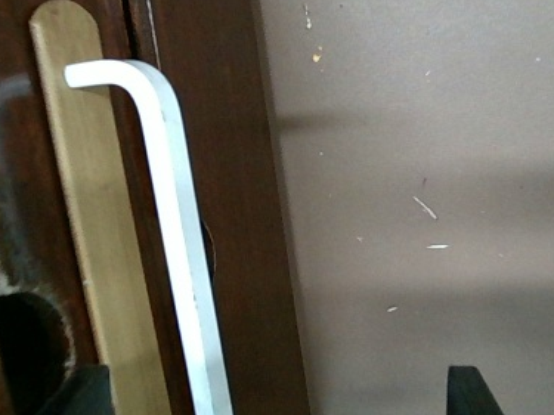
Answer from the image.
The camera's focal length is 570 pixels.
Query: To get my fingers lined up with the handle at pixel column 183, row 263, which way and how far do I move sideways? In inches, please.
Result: Around 1.3 inches left.
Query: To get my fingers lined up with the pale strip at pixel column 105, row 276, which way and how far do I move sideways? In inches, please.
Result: Around 2.4 inches left.
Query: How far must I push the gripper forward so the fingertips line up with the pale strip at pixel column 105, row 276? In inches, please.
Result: 1.1 inches.
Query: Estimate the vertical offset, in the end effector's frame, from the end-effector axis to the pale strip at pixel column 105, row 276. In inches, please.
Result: Jog 0.9 inches up.
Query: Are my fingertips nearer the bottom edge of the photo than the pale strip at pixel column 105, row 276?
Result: Yes.
